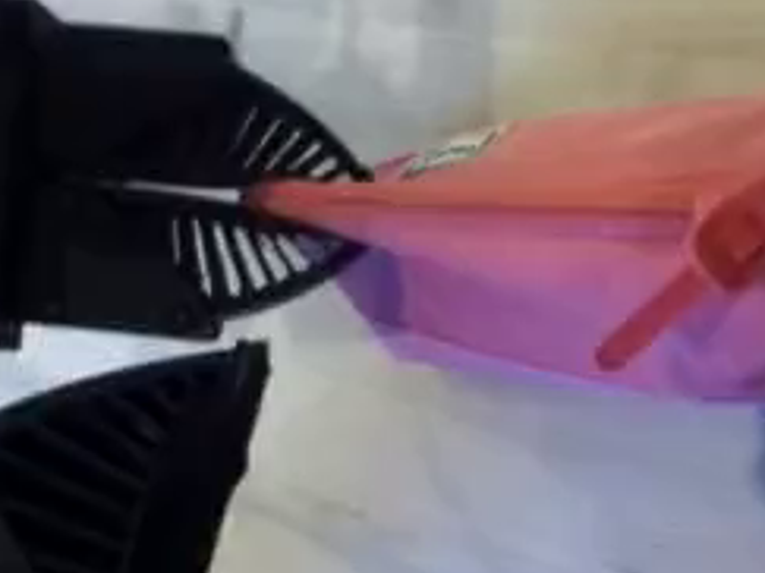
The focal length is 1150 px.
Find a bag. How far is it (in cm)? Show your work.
Pixel: (615, 247)
Opposite edges: (642, 109), (668, 392)
Apparent size = sqrt((668 - 642)^2 + (392 - 109)^2) = 284 px
Real size: about 7.6 cm
Depth = focal length * real size / apparent size = 1150 * 7.6 / 284 = 30.8 cm
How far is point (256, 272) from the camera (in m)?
0.351
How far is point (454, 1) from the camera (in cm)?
42.8
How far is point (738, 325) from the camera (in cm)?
27.6
